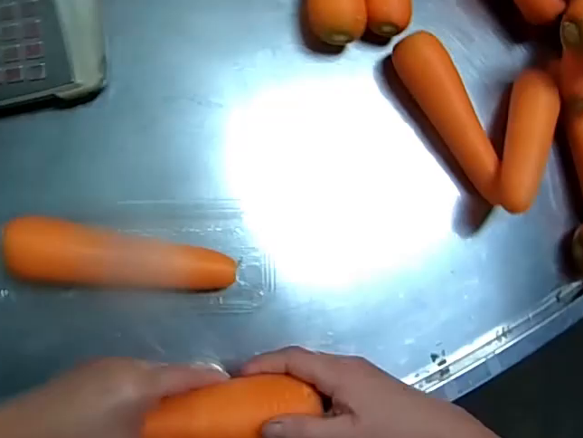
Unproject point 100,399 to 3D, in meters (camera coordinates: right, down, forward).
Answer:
(-0.107, 0.106, 0.299)

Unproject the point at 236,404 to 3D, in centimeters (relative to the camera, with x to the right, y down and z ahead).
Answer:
(-3.2, 11.8, 34.1)

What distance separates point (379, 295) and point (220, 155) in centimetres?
19.3

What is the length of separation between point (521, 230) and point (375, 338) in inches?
7.60

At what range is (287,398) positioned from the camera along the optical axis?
348 mm

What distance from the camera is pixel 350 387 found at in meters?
0.341

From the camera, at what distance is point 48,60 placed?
17.24 inches

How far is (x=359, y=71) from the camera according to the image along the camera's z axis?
53.8 cm

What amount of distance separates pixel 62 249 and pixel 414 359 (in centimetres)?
33.3

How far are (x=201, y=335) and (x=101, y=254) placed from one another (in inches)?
4.47

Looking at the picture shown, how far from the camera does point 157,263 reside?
449 millimetres

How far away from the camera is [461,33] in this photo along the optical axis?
0.584m

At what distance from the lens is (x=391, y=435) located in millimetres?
325

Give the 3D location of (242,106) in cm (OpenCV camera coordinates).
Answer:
(-4.4, -10.4, 50.7)

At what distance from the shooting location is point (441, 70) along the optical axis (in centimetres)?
51.5

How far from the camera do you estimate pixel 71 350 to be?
465 mm
